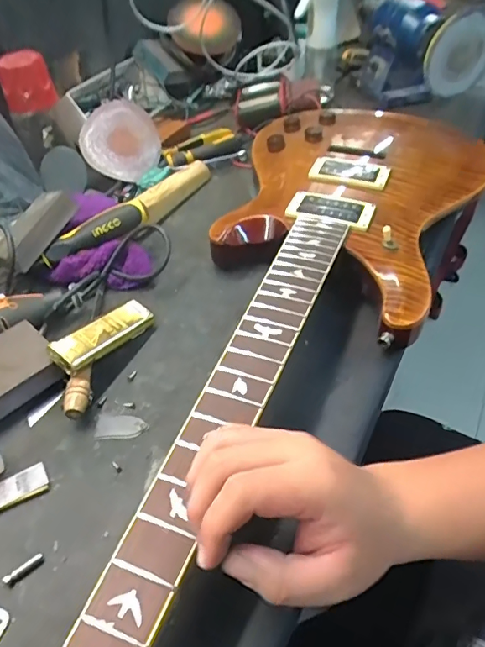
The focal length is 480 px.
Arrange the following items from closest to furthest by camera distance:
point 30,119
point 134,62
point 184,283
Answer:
point 184,283 < point 30,119 < point 134,62

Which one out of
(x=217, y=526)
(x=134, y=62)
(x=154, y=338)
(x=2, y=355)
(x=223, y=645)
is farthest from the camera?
(x=134, y=62)

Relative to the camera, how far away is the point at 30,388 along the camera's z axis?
17.16 inches

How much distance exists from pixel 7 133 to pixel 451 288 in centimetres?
149.5

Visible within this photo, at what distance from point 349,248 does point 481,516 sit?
27.5 cm

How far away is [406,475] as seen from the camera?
0.335 m

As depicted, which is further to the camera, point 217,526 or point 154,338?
point 154,338

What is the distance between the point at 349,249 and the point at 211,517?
12.89 inches

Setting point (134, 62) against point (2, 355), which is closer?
point (2, 355)

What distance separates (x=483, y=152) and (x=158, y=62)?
20.29 inches

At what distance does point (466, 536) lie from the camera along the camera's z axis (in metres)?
0.323

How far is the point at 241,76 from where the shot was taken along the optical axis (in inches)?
33.56

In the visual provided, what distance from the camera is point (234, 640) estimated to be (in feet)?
1.019

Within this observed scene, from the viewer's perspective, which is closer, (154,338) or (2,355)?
(2,355)

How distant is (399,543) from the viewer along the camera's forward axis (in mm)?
300

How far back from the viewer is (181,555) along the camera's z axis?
0.956 feet

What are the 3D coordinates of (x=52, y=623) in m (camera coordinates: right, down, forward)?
(-0.128, 0.202, 0.327)

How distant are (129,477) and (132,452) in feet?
0.073

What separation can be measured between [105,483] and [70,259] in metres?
0.264

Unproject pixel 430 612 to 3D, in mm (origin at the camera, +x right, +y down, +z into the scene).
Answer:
(179, 274, 458)

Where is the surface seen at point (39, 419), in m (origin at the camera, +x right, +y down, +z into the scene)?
(-0.186, 0.088, 0.444)

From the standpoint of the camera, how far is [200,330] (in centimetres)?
51.1

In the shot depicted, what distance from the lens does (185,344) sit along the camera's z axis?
1.624ft
